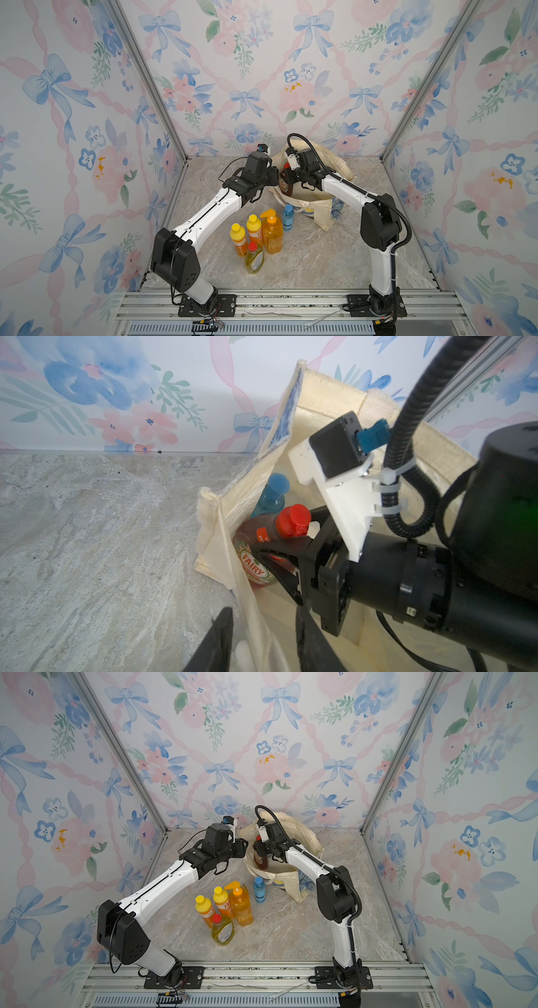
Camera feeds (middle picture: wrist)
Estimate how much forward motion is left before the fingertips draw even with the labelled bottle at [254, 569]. Close to 14.4 cm.
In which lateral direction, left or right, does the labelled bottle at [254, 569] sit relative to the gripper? Left, judging by the image.
